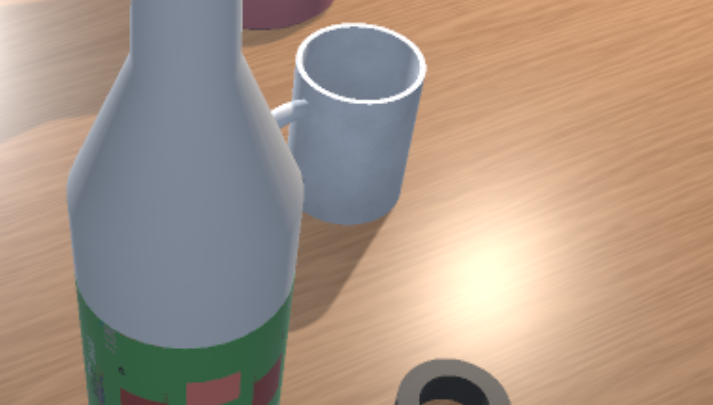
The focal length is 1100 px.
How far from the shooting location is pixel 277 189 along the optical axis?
1.092ft

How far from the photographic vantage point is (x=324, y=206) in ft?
1.966

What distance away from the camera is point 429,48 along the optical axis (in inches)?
28.68

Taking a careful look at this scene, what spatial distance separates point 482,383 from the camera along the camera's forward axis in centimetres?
51.8

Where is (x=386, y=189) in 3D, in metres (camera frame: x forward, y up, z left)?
(0.600, 0.007, -0.016)

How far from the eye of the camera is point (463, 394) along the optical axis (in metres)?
0.526

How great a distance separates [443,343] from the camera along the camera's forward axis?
556 millimetres

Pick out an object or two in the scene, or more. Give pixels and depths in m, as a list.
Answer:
- bottle [185, 223]: 0.317 m
- mug [348, 132]: 0.561 m

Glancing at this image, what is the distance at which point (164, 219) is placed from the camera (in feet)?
1.037

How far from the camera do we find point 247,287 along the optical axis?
0.338 m
